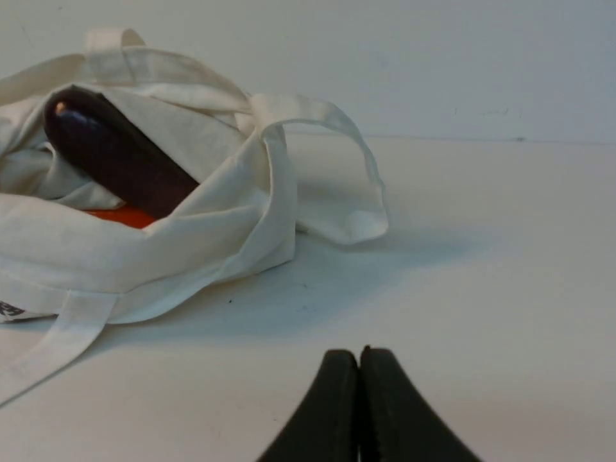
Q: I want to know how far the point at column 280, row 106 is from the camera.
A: Approx. 31.1 centimetres
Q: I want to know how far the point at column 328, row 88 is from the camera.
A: Approx. 53.9 centimetres
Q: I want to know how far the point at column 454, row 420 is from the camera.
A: Approx. 28.2 centimetres
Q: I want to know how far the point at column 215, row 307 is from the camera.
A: Approx. 34.8 centimetres
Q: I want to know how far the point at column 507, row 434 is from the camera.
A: Approx. 27.5 centimetres
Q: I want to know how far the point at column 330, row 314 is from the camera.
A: Approx. 34.4 centimetres
